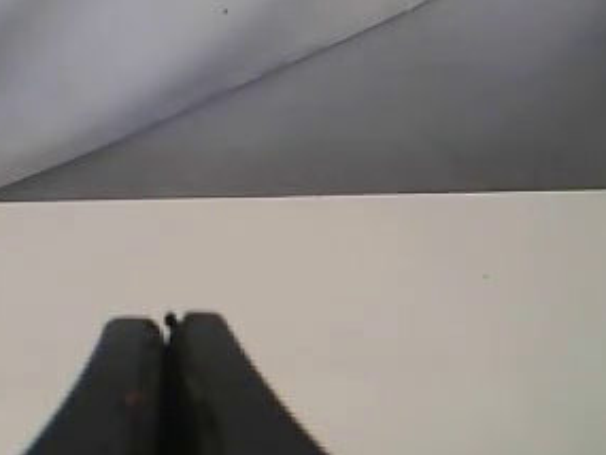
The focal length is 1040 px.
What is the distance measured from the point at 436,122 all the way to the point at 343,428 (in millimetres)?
614

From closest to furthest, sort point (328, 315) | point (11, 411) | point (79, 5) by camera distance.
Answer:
point (11, 411)
point (328, 315)
point (79, 5)

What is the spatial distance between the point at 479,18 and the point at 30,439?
2.297 ft

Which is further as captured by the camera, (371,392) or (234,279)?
(234,279)

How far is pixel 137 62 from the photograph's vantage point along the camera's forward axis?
91.5cm

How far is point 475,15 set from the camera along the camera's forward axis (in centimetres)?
102.8

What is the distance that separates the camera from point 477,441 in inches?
19.76

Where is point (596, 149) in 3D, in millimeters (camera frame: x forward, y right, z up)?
(1151, 303, 83)

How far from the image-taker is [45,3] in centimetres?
85.9

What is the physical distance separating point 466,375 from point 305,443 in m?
0.471

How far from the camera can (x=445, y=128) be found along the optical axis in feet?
3.531

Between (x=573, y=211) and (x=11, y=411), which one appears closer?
(x=11, y=411)

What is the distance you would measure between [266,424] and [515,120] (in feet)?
3.410

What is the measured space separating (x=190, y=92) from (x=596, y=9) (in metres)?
0.417

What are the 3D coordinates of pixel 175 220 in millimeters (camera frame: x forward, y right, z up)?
(683, -83, 5)

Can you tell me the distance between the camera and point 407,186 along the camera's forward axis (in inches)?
43.00

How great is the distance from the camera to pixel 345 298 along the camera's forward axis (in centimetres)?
61.0

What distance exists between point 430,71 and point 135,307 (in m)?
0.545

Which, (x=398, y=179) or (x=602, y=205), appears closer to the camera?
(x=602, y=205)

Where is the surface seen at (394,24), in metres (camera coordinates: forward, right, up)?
(0.999, 0.086, 0.192)

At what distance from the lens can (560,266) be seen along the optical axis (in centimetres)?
67.1

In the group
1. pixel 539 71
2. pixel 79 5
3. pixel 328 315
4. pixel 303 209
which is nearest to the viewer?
pixel 328 315

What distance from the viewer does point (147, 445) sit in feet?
0.287
